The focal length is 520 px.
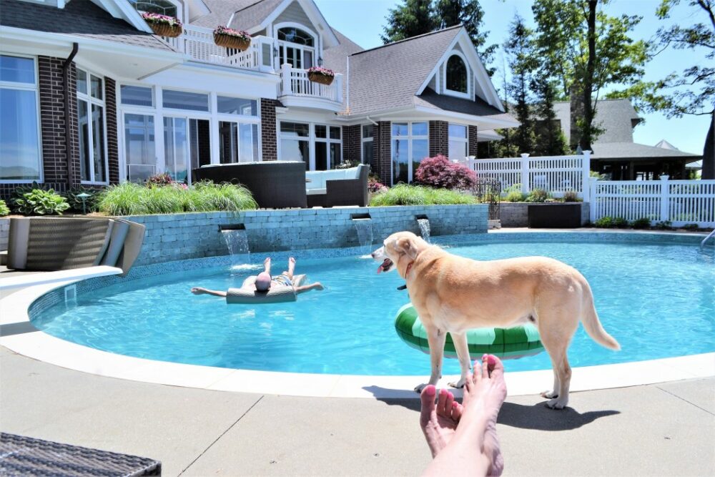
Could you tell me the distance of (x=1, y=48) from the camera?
10.3 metres

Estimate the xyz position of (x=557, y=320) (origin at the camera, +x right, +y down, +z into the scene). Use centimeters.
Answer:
(108, 44, 281)

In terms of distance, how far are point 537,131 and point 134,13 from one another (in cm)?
2476

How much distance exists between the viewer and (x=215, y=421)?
8.82 ft

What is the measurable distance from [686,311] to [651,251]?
6.50 m

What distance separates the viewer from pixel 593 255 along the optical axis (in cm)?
1151

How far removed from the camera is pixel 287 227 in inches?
442

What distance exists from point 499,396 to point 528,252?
425 inches

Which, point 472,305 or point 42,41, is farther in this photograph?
point 42,41

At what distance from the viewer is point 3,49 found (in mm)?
10344

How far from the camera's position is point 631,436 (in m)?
2.48

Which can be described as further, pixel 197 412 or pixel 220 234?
pixel 220 234

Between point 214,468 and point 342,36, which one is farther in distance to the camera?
point 342,36

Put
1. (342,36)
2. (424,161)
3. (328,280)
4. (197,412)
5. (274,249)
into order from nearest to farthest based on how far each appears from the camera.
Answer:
(197,412), (328,280), (274,249), (424,161), (342,36)

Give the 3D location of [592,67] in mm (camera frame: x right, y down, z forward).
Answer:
(11591, -8433, 25688)

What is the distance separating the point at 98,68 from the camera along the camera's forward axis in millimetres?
12891

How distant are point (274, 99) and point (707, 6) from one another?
19.0m

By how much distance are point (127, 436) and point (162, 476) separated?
1.60ft

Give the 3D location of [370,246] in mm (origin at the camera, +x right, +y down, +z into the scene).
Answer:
(316, 188, 12438)

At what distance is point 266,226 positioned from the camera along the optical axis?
1086 cm

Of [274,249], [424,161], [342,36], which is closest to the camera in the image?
[274,249]

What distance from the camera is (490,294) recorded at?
296 centimetres

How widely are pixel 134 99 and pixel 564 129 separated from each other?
89.9 ft
